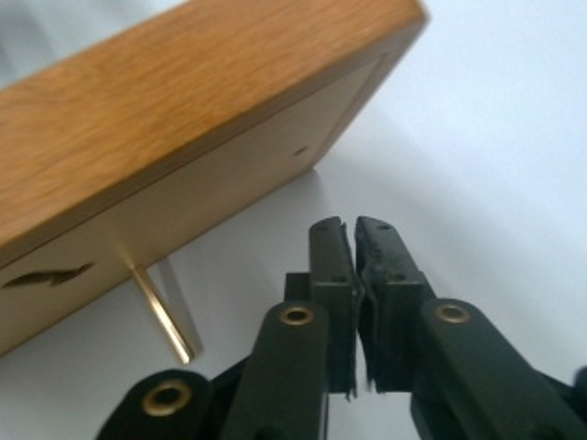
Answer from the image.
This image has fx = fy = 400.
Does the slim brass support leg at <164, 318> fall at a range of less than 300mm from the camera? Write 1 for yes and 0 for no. 1
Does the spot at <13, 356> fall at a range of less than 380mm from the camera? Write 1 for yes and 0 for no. 1
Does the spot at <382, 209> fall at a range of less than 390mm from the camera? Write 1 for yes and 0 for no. 1
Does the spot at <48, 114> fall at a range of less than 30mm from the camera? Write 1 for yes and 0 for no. 0
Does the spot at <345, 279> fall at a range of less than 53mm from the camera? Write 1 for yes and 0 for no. 0
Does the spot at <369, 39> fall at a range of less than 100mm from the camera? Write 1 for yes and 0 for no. 1
